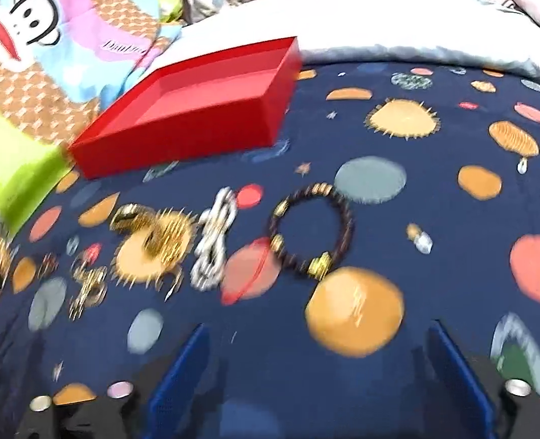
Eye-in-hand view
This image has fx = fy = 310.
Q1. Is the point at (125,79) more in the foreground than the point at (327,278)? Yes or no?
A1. No

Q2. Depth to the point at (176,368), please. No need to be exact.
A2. 8cm

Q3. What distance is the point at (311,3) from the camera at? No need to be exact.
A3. 85cm

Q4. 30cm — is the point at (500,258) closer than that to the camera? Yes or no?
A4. Yes

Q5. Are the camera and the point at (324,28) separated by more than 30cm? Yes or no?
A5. Yes

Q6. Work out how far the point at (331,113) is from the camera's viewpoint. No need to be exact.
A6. 30cm

